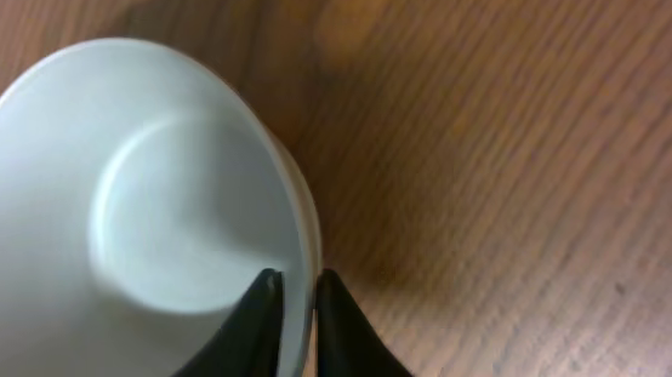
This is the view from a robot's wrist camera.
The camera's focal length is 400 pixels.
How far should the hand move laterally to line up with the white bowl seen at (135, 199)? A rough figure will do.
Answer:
Left by 6 cm.
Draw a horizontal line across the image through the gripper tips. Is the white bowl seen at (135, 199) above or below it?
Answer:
Above.
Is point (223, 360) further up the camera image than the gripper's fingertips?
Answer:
No.
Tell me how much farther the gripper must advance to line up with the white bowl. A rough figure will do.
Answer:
6 cm.
